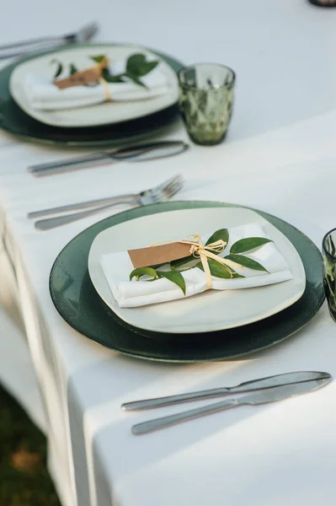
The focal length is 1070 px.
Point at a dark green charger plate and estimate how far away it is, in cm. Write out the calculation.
Pixel: (176, 345)
Opposite edges: (52, 297), (317, 307)
Apparent span = sqrt((317 - 52)^2 + (307 - 297)^2) = 265 px
Real span: about 29.8 cm
Depth = focal length * real span / apparent span = 1070 * 29.8 / 265 = 120.3 cm
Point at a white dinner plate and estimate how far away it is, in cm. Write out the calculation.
Pixel: (210, 300)
Opposite edges: (88, 258), (304, 288)
Apparent span = sqrt((304 - 88)^2 + (288 - 258)^2) = 218 px
Real span: about 24.8 cm
Depth = focal length * real span / apparent span = 1070 * 24.8 / 218 = 121.7 cm
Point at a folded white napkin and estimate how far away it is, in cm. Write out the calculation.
Pixel: (194, 276)
Opposite edges: (109, 286), (285, 261)
Apparent span = sqrt((285 - 109)^2 + (286 - 261)^2) = 178 px
Real span: about 20.2 cm
Depth = focal length * real span / apparent span = 1070 * 20.2 / 178 = 121.4 cm
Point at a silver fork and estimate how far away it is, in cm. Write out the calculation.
Pixel: (108, 203)
Opposite edges: (35, 222), (182, 185)
Apparent span = sqrt((182 - 35)^2 + (222 - 185)^2) = 152 px
Real span: about 20.8 cm
Depth = focal length * real span / apparent span = 1070 * 20.8 / 152 = 146.4 cm
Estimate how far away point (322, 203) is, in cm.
145.2
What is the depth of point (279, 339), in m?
1.166
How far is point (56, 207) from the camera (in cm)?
147.9
